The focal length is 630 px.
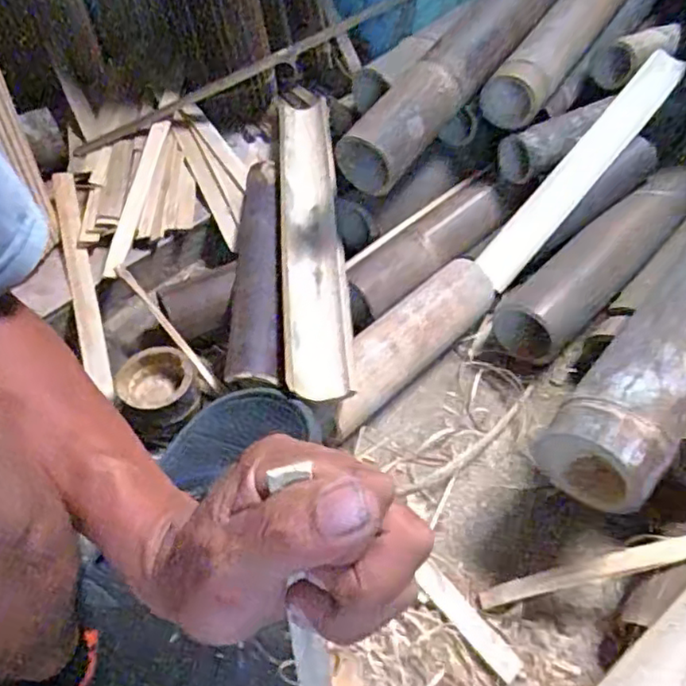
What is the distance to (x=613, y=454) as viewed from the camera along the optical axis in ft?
1.580

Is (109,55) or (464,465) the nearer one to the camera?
(464,465)

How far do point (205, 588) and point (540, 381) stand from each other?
52.5 centimetres

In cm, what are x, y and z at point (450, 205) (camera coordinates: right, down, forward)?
(12.9, -16.9, 77.8)

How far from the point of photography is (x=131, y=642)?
0.448 m

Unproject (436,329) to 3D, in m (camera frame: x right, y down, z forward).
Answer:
(0.094, -0.015, 0.652)

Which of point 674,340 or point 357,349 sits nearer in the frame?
point 674,340

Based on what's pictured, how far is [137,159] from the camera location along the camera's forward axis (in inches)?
29.84

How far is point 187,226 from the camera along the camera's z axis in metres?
0.741

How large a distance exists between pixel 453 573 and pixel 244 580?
39.7cm

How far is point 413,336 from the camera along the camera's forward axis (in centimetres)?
63.7

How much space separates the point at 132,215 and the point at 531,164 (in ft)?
1.574

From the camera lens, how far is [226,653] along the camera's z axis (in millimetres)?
464

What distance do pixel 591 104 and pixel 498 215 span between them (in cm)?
18.5

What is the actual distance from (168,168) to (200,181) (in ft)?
0.154

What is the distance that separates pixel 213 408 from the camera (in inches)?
23.13

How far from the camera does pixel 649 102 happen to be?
2.596ft

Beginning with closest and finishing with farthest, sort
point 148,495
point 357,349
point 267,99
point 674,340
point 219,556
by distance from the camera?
point 219,556 → point 148,495 → point 674,340 → point 357,349 → point 267,99

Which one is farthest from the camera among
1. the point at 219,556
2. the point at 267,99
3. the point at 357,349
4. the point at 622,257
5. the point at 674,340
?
the point at 267,99

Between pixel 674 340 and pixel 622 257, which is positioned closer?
pixel 674 340

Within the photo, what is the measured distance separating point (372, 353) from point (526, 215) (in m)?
0.280

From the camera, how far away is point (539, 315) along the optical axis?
2.146 ft

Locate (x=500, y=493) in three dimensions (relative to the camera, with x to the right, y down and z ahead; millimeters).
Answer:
(149, 143, 624)
